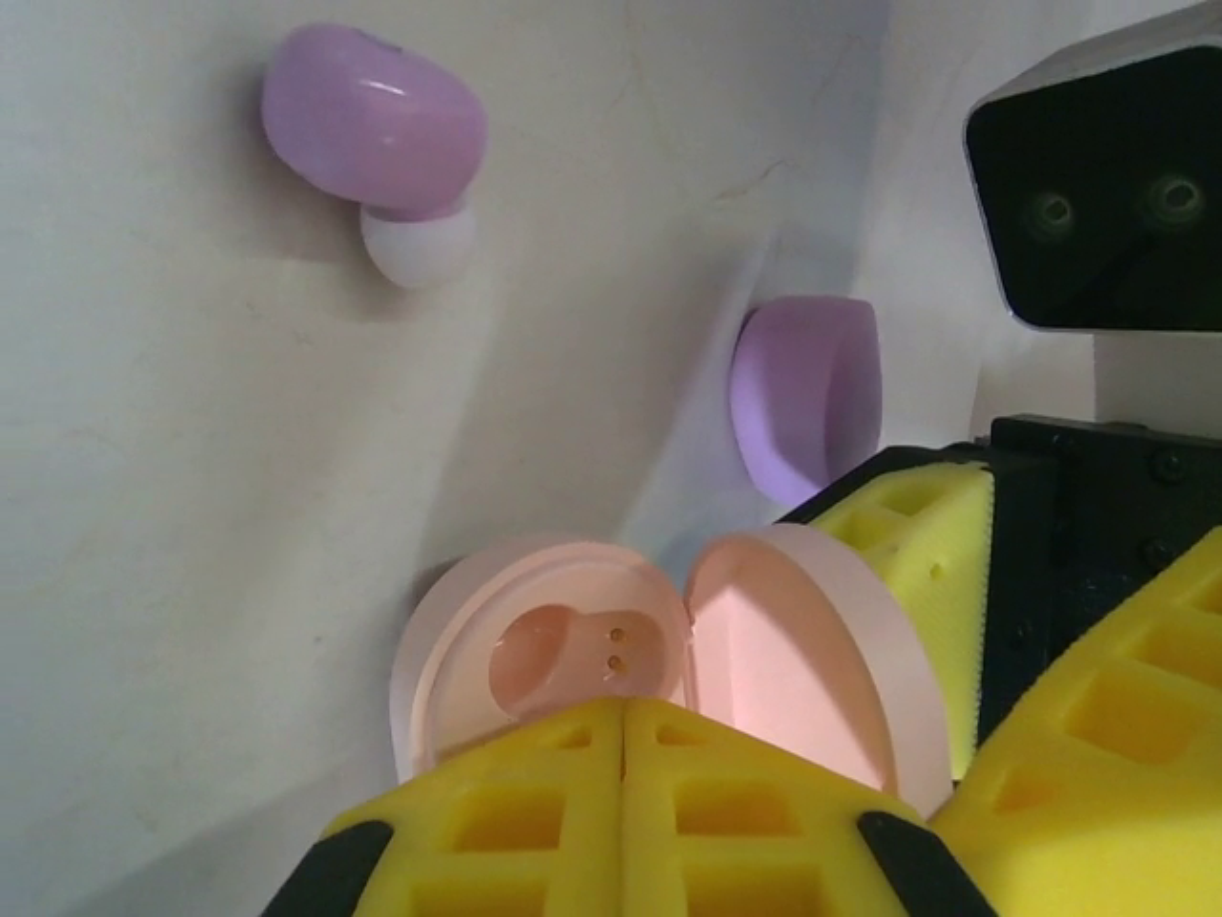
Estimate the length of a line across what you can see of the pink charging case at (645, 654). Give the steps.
Actual size ≈ 6.0 cm
Opposite edges: (404, 638), (931, 675)
Size in the image = √((931 - 404)² + (675 - 638)²) = 528 px
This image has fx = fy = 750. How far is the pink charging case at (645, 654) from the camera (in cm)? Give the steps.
Distance from the camera = focal length × actual size / size in the image = 750 × 6.0 / 528 = 8.5 cm
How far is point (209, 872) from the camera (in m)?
0.080
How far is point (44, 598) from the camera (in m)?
0.061
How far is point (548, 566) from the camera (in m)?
0.093
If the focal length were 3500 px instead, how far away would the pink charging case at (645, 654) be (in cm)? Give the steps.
Distance from the camera = focal length × actual size / size in the image = 3500 × 6.0 / 528 = 39.8 cm
